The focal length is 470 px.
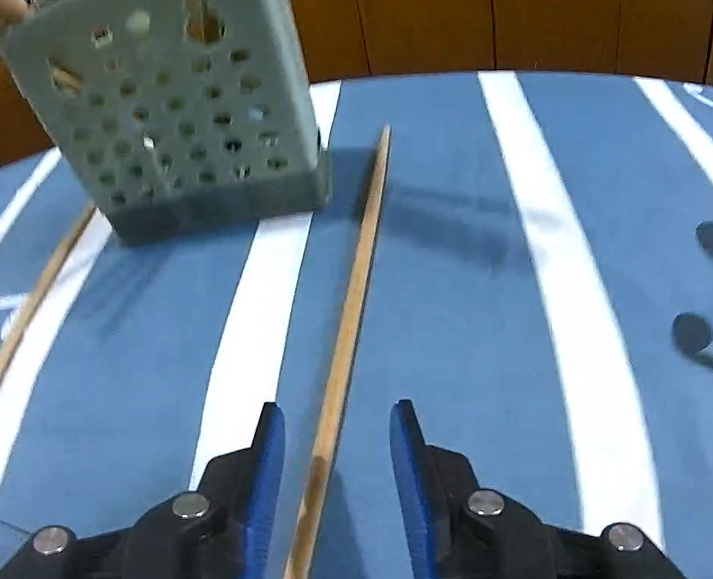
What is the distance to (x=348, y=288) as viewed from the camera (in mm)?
195

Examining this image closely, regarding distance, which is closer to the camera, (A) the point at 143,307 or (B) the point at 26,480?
(B) the point at 26,480

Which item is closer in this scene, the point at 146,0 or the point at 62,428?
the point at 146,0

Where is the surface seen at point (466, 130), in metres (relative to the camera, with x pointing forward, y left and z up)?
(0.271, -0.068, 0.098)

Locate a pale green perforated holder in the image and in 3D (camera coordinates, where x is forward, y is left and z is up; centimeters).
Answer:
(172, 110), at (19.0, 8.2, 8.1)

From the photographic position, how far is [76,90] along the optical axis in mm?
172

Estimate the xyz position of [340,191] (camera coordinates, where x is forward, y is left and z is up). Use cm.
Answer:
(24.6, 0.9, 5.2)

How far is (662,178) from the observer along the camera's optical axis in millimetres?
221

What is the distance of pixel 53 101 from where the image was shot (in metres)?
0.174

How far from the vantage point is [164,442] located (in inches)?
6.37

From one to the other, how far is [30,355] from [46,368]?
2.0cm

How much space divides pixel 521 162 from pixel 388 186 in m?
0.076

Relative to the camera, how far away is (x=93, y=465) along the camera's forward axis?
0.158m

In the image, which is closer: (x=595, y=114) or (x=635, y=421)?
(x=635, y=421)

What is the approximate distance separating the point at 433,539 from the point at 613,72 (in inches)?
63.44

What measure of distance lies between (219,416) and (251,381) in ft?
0.060

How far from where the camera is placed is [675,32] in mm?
1083

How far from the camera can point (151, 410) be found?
0.172 metres
